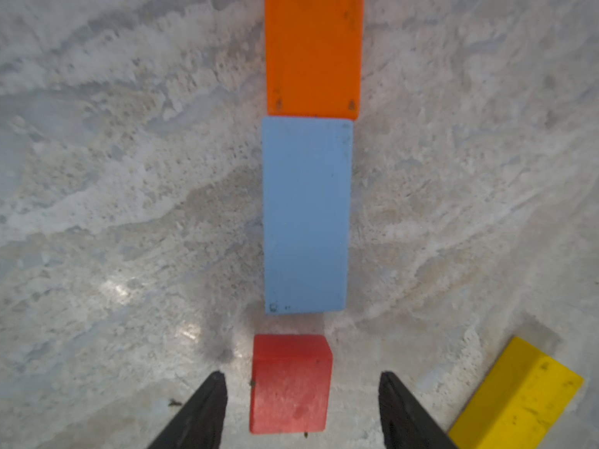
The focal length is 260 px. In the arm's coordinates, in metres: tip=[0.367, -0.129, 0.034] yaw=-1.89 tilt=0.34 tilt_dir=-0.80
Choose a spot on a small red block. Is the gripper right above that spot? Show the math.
Small red block: pixel (291, 400)
Where the gripper would land: (304, 380)
Gap right in the image ≈ -0.005 m
Gap up in the image ≈ -0.008 m
Image right, in the arm's axes = (cos(yaw), sin(yaw)) = (cos(-1.89), sin(-1.89)) = (-0.314, -0.949)
Image up, in the arm's axes = (-sin(yaw), cos(yaw)) = (0.949, -0.314)
Move = gap right * image right + gap up * image up = -0.005 * (-0.314, -0.949) + (-0.008) * (0.949, -0.314) = (-0.006, 0.007) m
New position = tip + move = (0.367, -0.129) + (-0.006, 0.007) = (0.361, -0.122) m
Length of the move = sqrt((-0.006)^2 + 0.007^2) = 0.009 m
Lined up (within 0.02 m)? 0.009 < 0.02, so yes
